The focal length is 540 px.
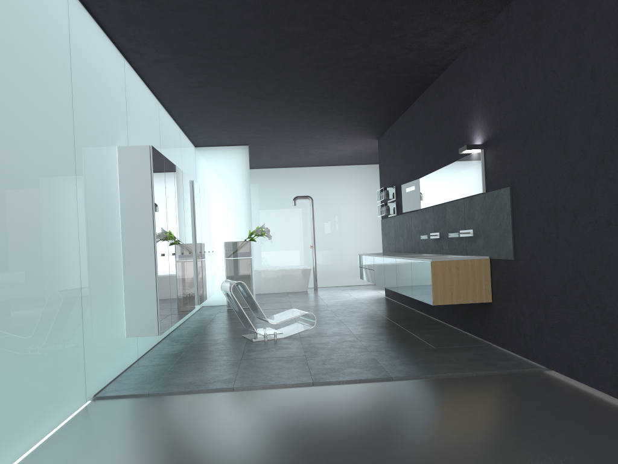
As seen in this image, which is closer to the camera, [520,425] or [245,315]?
[520,425]

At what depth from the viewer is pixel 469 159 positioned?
6956 millimetres

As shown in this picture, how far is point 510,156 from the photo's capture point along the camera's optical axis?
19.2 ft

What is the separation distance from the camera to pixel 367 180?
16798mm

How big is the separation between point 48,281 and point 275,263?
1248 centimetres

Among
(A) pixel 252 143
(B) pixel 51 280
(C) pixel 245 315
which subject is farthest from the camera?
(A) pixel 252 143

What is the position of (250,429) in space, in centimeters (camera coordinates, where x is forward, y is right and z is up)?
(396, -43, -138)

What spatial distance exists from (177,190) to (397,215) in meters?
5.10

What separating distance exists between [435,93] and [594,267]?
4700mm

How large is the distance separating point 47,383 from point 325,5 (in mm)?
4384

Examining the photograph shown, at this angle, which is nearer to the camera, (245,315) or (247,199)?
(245,315)

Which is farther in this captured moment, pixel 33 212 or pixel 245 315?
pixel 245 315

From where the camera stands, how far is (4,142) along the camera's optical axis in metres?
3.57

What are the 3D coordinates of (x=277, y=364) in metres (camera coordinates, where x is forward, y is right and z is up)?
(6.02, -0.35, -1.36)

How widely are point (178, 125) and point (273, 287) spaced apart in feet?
20.7

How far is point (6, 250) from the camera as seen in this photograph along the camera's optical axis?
3.53 meters

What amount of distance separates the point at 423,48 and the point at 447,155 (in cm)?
169

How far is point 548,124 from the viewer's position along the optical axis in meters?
5.02

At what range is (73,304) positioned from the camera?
15.3 feet

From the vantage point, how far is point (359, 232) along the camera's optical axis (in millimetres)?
16780

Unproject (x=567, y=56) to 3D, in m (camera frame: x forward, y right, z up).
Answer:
(4.66, 2.25, 1.63)

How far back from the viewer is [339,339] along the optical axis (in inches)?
291

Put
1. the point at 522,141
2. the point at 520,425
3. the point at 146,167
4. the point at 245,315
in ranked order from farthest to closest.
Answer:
the point at 245,315, the point at 146,167, the point at 522,141, the point at 520,425
